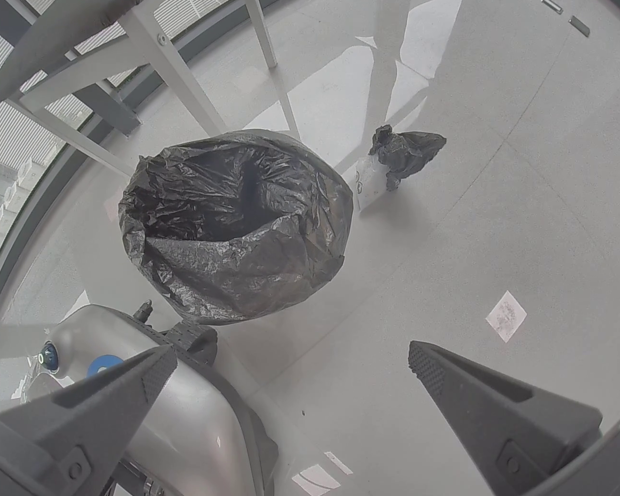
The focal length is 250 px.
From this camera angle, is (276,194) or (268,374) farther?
(268,374)

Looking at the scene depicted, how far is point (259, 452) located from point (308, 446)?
19.2cm

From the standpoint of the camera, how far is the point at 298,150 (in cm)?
26.6

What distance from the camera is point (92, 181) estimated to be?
61.4 cm

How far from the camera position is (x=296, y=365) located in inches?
18.65

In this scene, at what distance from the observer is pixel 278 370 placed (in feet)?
1.560

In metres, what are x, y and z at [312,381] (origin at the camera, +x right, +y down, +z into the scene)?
(0.007, 0.267, 0.466)

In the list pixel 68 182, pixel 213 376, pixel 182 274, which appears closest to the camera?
pixel 182 274

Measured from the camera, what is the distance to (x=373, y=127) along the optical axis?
1.748 feet

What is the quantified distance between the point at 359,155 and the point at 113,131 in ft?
2.633

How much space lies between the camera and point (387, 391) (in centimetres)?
44.5

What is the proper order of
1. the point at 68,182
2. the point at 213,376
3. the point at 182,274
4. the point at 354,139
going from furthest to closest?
the point at 68,182 > the point at 354,139 > the point at 213,376 > the point at 182,274

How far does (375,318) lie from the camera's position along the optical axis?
47.1 centimetres

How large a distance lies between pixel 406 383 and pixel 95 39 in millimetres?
1210

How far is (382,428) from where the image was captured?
17.06 inches

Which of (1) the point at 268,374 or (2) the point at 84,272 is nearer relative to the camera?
(1) the point at 268,374

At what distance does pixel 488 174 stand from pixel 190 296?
62.5 cm

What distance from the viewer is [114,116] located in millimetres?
536

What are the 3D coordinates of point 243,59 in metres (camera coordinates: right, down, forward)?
(-0.198, -0.580, 0.616)

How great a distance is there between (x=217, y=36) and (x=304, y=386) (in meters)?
1.054

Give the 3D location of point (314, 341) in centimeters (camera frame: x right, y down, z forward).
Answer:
(0.9, 18.5, 47.8)

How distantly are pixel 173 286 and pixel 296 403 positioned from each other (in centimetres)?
36.8

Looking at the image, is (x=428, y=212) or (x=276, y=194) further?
(x=428, y=212)
